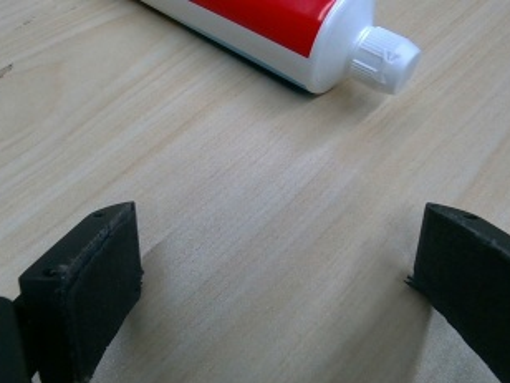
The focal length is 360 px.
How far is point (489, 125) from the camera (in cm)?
13.3
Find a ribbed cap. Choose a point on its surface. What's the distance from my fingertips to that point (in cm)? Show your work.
Where the fingertips would meet: pixel (277, 223), depth ≈ 11.4 cm
Ribbed cap: pixel (384, 55), depth ≈ 11.6 cm
Ahead = object depth − fingertip depth = 11.6 − 11.4 = 0.2 cm
Right of the fingertips ≈ 3.5 cm
Down from the fingertips ≈ -5.4 cm
Total distance = √(ahead² + right² + down²) = √(0.2² + 3.5² + (-5.4)²) = 6.4 cm
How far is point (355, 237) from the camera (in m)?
0.112
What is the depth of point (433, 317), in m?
0.101
